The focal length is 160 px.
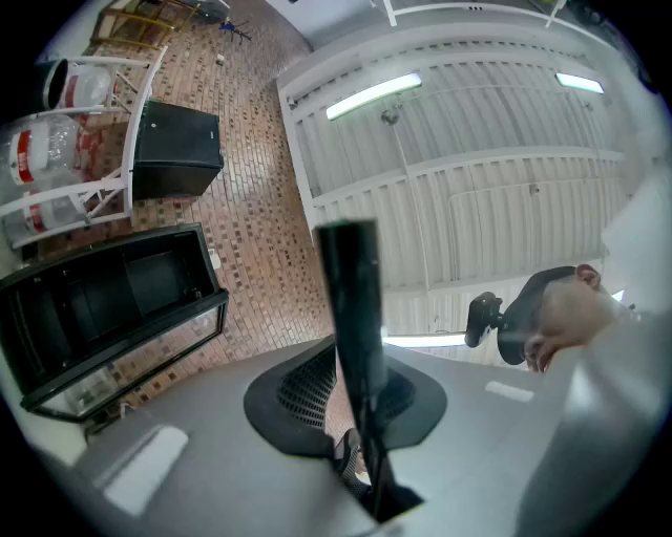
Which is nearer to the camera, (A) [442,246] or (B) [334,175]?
(A) [442,246]

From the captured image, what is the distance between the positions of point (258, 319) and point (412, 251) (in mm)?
1941

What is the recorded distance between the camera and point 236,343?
0.993 meters

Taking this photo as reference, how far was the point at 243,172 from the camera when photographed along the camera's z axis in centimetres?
119.9

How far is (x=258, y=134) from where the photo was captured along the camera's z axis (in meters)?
1.347

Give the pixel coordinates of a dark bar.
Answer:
(352,304)

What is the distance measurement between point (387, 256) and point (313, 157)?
1881mm

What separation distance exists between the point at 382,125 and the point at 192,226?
2.344 m

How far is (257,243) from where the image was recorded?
1.308 meters

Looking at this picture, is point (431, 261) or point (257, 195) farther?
point (431, 261)

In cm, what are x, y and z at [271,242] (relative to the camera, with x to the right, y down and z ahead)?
(-63.9, -20.3, 144.4)

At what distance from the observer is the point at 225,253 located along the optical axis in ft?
3.379

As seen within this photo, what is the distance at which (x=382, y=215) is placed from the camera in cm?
202.8

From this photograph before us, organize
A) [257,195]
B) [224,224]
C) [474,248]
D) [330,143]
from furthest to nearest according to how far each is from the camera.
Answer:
[330,143] > [474,248] > [257,195] > [224,224]

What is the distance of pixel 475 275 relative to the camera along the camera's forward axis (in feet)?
5.572

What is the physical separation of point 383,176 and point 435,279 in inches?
59.40

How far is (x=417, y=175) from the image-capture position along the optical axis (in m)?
1.687

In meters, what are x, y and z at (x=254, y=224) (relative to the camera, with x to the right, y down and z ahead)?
(-0.744, -0.348, 1.296)
